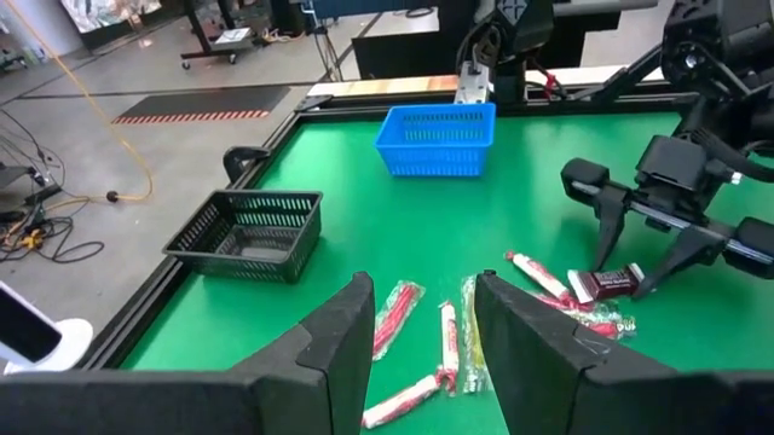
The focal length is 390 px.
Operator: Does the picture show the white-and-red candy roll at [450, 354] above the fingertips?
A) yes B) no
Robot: B) no
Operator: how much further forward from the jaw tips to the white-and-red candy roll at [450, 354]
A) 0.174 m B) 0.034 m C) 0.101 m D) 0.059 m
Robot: A) 0.174 m
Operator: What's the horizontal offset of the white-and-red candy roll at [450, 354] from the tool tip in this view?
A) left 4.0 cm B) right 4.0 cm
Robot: B) right 4.0 cm
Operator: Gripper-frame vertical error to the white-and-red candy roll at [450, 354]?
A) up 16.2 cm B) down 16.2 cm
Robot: B) down 16.2 cm
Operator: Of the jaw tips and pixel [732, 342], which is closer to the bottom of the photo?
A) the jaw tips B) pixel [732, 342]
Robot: B) pixel [732, 342]
